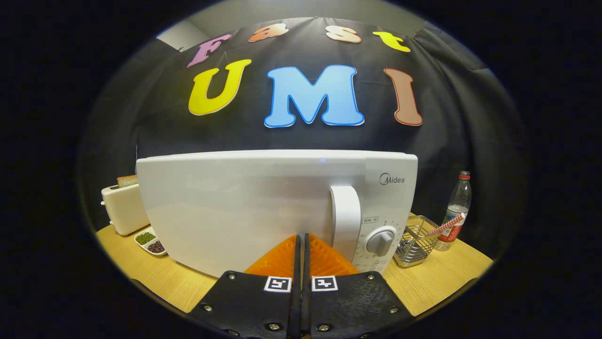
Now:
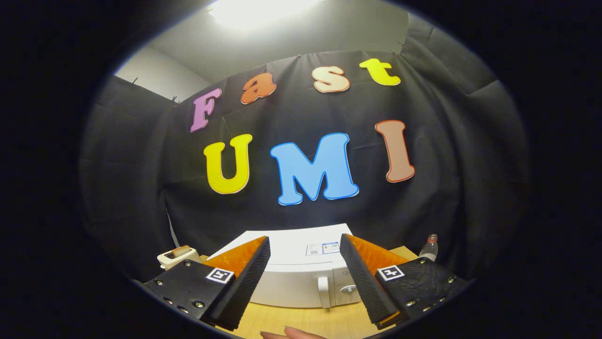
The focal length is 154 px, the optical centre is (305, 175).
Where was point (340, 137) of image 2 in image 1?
[348, 69]
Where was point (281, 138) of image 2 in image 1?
[282, 65]
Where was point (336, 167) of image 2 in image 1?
[340, 93]
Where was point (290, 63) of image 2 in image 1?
[306, 20]
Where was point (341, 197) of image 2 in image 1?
[342, 125]
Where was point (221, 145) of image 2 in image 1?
[215, 70]
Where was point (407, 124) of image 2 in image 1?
[415, 80]
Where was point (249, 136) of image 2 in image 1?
[248, 61]
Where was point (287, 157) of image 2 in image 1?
[285, 78]
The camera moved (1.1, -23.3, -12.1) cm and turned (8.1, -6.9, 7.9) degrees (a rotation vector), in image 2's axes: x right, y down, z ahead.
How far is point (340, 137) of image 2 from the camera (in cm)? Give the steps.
Same point in image 1: (348, 69)
Lens distortion: too large to triangulate
Estimated depth ~ 59.2 cm
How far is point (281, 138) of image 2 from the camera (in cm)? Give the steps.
Same point in image 1: (282, 65)
Lens distortion: too large to triangulate
Estimated depth ~ 64.1 cm
